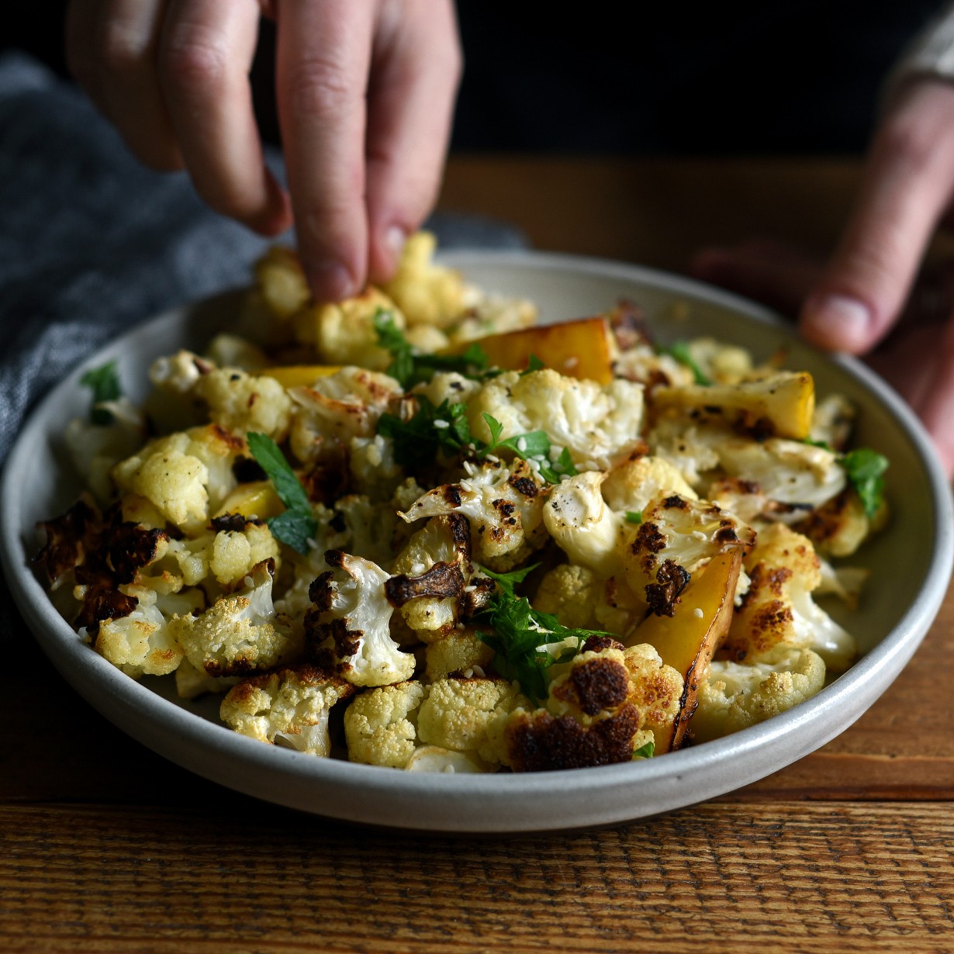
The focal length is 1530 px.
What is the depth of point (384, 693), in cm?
34.9
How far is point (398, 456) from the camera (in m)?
0.389
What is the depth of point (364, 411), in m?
0.394
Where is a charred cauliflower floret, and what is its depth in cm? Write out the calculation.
Pixel: (596, 710)
Opposite edges: (509, 757), (675, 671)
Size in the image = √((675 − 509)² + (757 − 671)²) = 187 px
Actual size ≈ 4.1 cm
Distance from the camera = focal length × actual size / size in the image = 1530 × 4.1 / 187 = 33.5 cm
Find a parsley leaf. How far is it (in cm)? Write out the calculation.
Pixel: (525, 637)
Opposite edges: (482, 568), (547, 692)
Size in the image = √((547 − 482)² + (692 − 568)²) = 140 px
Actual size ≈ 3.3 cm
Distance from the camera = focal length × actual size / size in the image = 1530 × 3.3 / 140 = 36.1 cm
